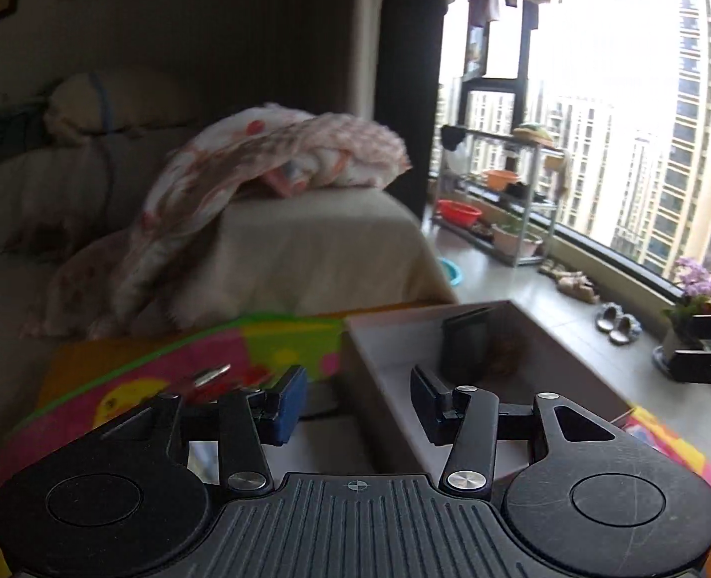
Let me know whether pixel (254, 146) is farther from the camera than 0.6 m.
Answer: no
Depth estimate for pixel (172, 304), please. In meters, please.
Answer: 0.37 m
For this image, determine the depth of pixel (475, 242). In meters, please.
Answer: 2.36 m
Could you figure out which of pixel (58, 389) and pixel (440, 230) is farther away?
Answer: pixel (440, 230)
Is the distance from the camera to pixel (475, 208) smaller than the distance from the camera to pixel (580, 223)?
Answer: no
